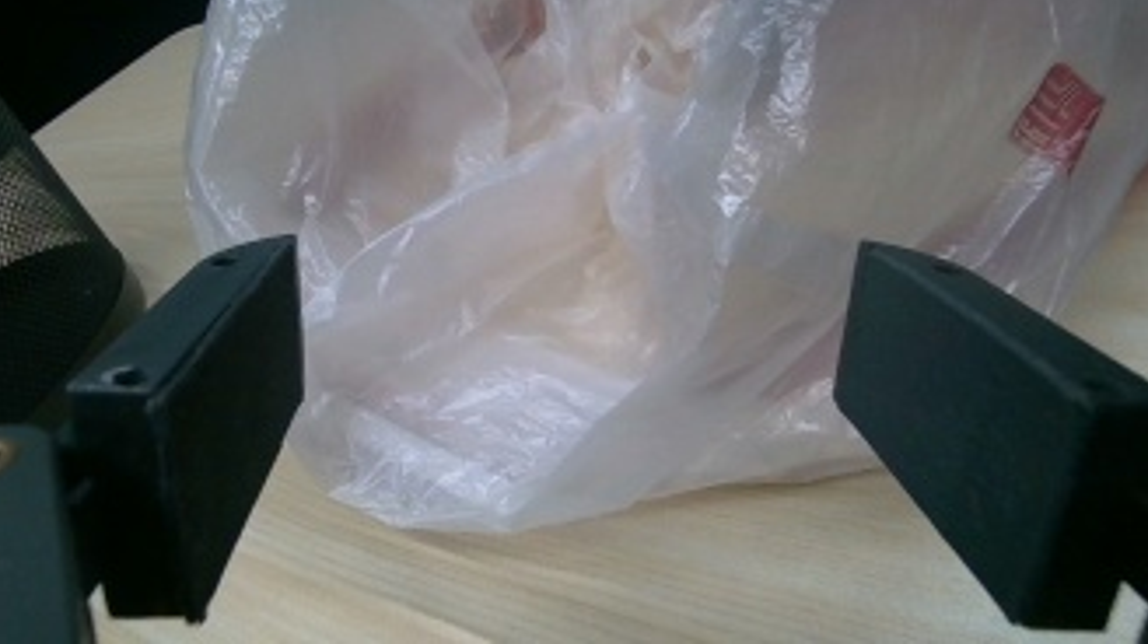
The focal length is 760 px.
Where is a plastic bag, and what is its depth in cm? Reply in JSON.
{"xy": [635, 50], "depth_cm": 28.0}
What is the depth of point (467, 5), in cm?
31.8
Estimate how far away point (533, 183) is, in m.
0.212
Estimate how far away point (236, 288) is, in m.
0.084
